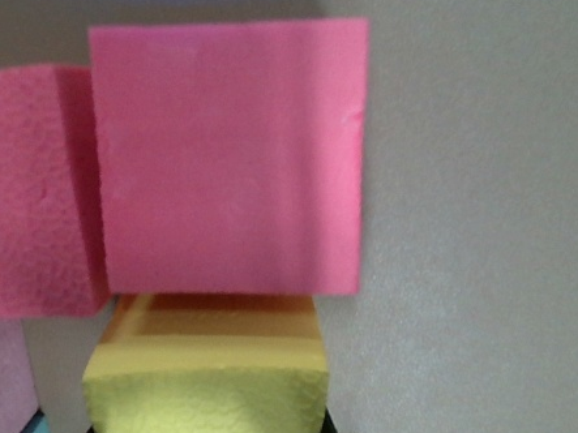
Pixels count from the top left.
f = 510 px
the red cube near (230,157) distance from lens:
11 centimetres.
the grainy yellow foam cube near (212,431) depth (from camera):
12 centimetres.
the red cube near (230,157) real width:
6 centimetres.
